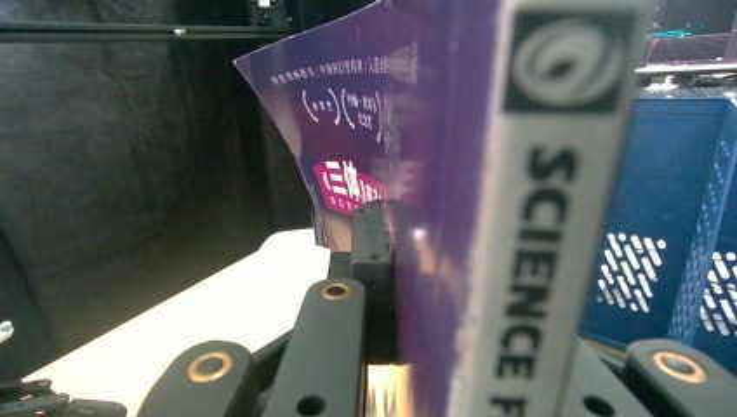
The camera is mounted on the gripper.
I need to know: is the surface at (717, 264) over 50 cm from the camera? no
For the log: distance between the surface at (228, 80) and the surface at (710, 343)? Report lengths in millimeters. 1458
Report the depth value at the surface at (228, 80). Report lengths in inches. 54.7
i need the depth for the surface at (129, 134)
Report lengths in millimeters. 1144
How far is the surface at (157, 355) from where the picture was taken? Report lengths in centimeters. 47.3
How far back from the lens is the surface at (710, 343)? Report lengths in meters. 0.370
